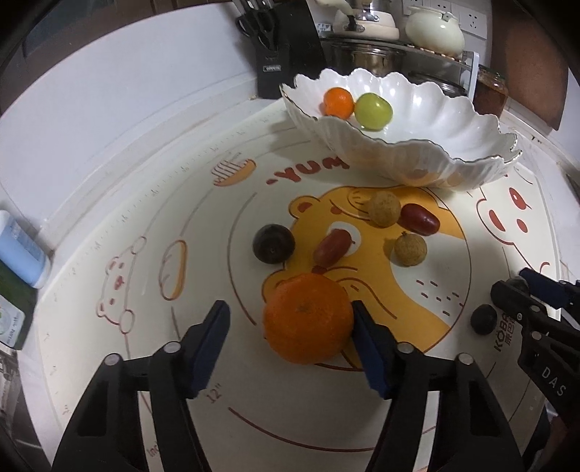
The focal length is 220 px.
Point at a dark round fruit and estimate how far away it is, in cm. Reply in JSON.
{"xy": [272, 244], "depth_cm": 14.0}
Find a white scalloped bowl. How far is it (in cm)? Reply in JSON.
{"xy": [438, 158], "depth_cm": 10.9}
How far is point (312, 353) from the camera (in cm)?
9.2
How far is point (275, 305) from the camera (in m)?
0.101
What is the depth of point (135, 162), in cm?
28.9
